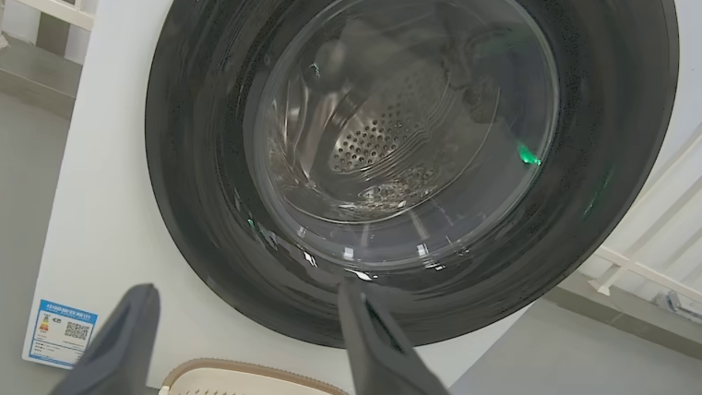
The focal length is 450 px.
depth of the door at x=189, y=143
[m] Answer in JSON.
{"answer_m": 0.390}
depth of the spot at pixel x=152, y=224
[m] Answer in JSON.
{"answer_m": 0.443}
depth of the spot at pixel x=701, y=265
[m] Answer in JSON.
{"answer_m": 2.035}
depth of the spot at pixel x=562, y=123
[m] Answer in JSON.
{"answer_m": 0.485}
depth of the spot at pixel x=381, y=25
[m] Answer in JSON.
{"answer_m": 0.435}
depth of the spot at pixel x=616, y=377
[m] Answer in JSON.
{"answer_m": 1.514}
